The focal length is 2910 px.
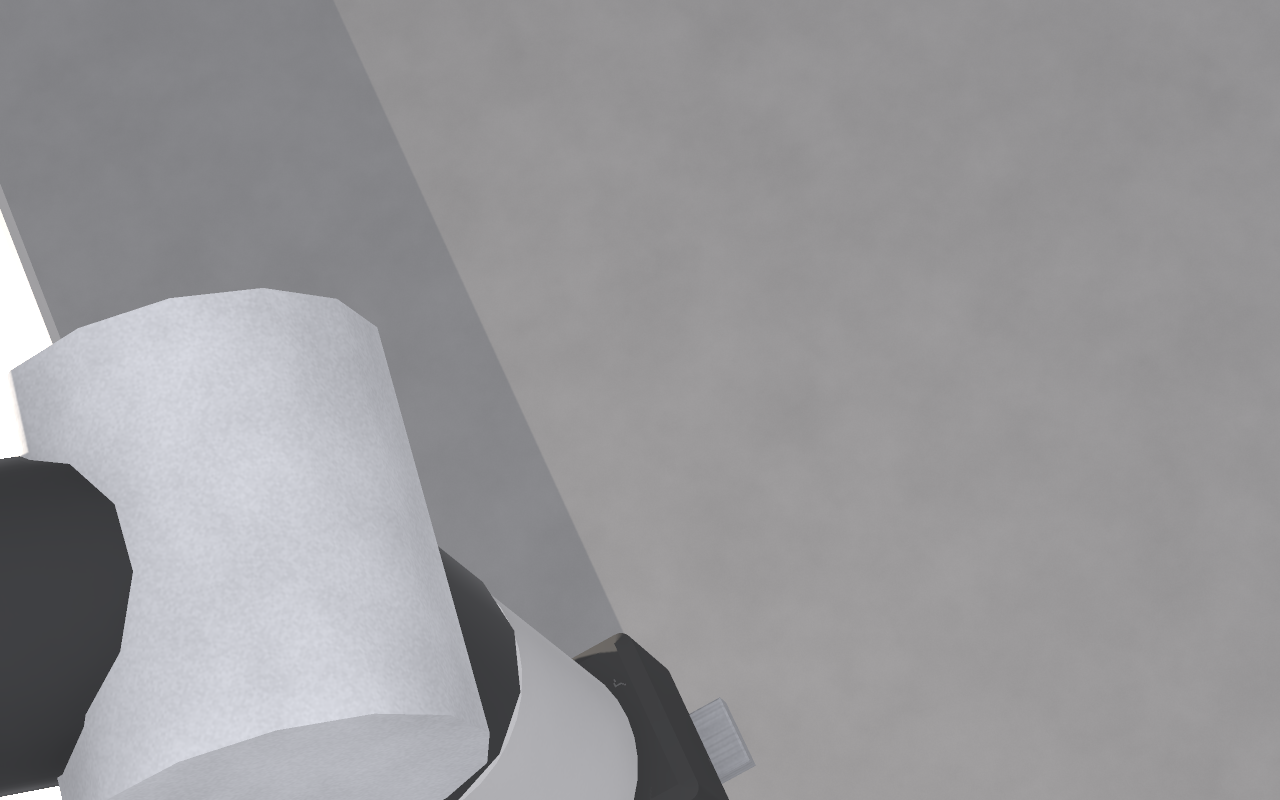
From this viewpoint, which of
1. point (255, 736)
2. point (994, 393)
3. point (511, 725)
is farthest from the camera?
point (994, 393)

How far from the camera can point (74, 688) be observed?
48.1 cm

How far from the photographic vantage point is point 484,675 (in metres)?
0.556

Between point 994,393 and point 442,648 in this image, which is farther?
point 994,393

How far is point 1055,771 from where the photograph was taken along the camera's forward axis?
5.675 feet

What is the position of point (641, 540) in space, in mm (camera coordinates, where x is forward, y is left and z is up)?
(1817, -1, -88)

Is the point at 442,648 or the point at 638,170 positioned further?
the point at 638,170

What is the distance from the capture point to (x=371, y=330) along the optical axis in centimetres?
53.1

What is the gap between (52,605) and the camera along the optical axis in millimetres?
479

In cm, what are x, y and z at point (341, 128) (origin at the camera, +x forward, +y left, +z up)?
(195.3, 20.0, 18.2)

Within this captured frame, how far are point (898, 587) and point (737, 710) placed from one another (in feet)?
0.408

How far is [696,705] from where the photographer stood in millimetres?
1774

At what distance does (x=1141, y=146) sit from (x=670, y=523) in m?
0.390

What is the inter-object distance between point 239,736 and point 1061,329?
140.4 cm

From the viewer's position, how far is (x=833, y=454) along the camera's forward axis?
1.822 metres

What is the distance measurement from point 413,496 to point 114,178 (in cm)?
148.9

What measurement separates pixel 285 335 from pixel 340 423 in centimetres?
1.8

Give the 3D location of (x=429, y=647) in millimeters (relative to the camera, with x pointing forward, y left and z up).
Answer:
(493, 36, -42)

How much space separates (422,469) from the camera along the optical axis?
1.855 m

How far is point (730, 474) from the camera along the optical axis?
1.826 m

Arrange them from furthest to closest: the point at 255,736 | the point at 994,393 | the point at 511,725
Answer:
1. the point at 994,393
2. the point at 511,725
3. the point at 255,736

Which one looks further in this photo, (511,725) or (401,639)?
(511,725)

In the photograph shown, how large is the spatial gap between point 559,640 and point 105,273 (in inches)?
16.04
